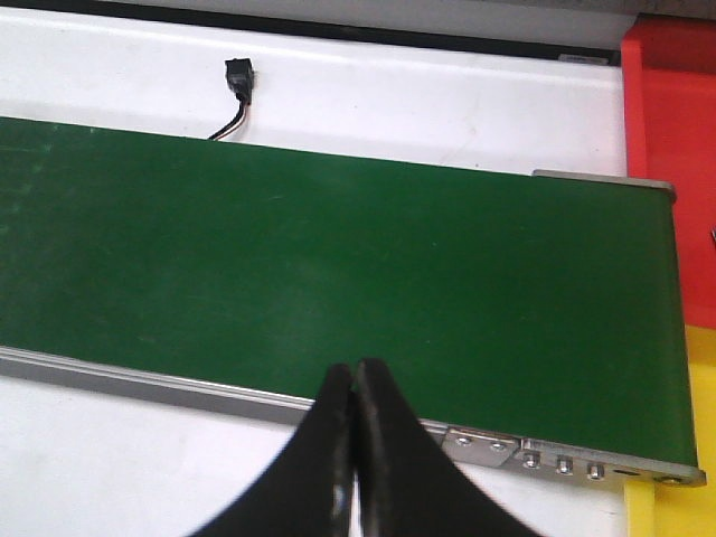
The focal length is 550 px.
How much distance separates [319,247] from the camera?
30.4 cm

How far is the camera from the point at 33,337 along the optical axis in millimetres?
288

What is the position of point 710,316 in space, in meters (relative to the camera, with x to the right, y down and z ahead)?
(0.201, 0.034, 0.313)

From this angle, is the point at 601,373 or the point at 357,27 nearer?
the point at 601,373

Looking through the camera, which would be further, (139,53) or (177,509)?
(139,53)

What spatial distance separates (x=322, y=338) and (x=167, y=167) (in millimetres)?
148

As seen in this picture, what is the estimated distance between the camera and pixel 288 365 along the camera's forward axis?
274 mm

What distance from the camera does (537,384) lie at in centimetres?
26.2

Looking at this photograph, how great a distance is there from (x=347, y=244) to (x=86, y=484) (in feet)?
0.67

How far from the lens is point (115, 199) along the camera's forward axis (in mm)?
327

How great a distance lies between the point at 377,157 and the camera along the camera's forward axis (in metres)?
0.42

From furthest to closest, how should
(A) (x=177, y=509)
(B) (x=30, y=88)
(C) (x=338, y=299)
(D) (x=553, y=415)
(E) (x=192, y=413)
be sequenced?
(B) (x=30, y=88), (E) (x=192, y=413), (A) (x=177, y=509), (C) (x=338, y=299), (D) (x=553, y=415)

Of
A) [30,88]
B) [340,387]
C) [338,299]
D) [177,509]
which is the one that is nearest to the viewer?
[340,387]

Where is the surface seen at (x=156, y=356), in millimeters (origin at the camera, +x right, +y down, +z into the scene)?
(-100, 51, 280)

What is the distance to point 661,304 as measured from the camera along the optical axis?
0.28 m

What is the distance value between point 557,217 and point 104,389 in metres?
0.28

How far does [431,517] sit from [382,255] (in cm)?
23.9

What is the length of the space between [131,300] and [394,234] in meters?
0.15

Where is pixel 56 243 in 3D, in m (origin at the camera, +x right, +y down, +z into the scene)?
(-0.169, -0.007, 0.315)

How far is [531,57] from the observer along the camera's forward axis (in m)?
0.46

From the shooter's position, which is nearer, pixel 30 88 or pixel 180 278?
pixel 180 278

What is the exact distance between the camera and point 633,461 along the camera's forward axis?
0.803ft

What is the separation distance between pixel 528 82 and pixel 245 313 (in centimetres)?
30.6
